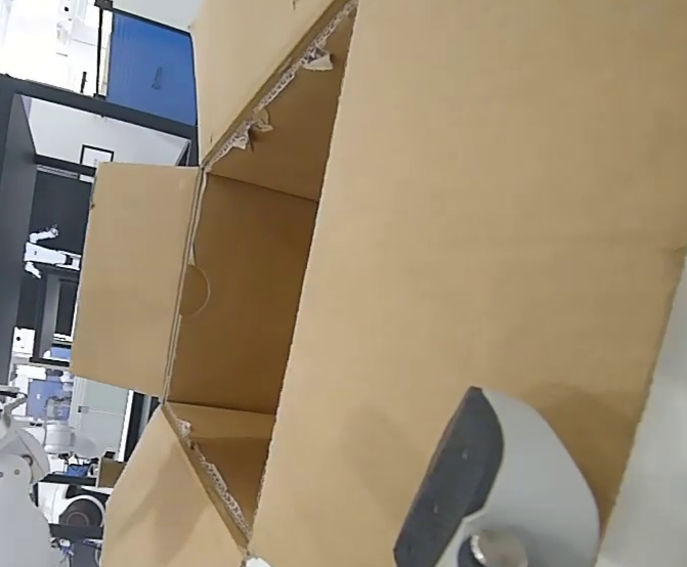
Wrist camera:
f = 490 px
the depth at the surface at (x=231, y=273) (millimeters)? ~486 millimeters.
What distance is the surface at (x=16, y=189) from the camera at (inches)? ~34.6 inches.
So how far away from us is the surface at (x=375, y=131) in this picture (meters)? ~0.186 meters.
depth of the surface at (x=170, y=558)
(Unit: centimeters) ~23.8 centimeters.
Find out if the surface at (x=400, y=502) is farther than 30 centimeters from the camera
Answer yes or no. No.
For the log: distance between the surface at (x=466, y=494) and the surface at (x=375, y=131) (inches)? ~5.3 inches.
